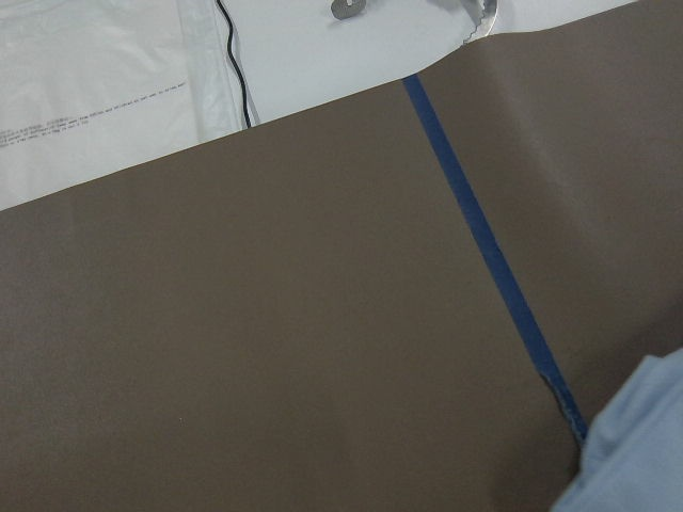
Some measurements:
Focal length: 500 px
What distance is the surface at x=367, y=209 from the camera at? I need it in centimeters. Number only.
28.9
Is the surface at x=234, y=42 further back in the scene than the surface at x=560, y=178?
Yes.
How far from the camera would you say the surface at x=560, y=261 is? I need it in centimeters. Number only.
26.0
Tell me the distance between the surface at x=467, y=446 and the surface at x=364, y=47. I need it in centimeters. Number only.
37.4
I'm trying to figure out how much farther back the surface at x=364, y=47 is than the surface at x=467, y=446. Any idea? I need it in centimeters. Number only.
23.6
From the camera, how far is the surface at x=544, y=395? I need it in centimeters. Number only.
23.7
